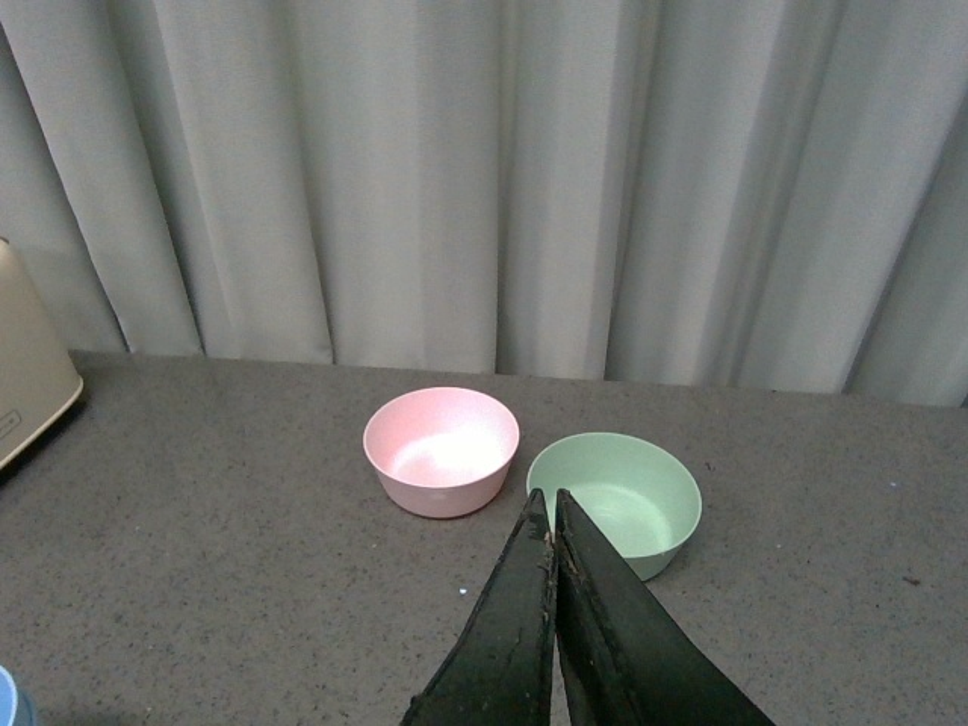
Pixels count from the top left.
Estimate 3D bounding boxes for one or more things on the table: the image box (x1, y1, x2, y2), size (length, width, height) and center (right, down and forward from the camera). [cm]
pink bowl: [363, 387, 519, 519], [11.7, 11.6, 4.6], [-3.0, 7.3, 47.5] cm

